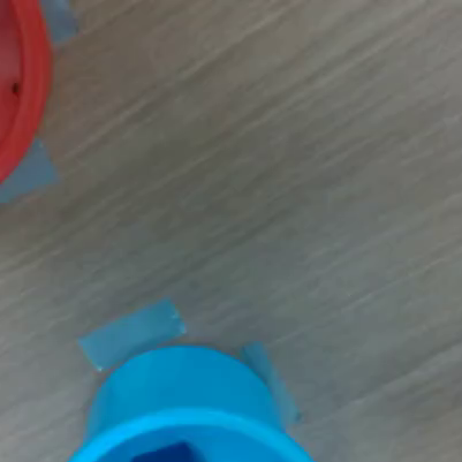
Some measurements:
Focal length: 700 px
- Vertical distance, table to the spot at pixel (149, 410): 7.1 cm
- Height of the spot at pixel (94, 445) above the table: 7.3 cm
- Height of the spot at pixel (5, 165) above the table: 7.4 cm
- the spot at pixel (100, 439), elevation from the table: 7.3 cm
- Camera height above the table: 27.7 cm
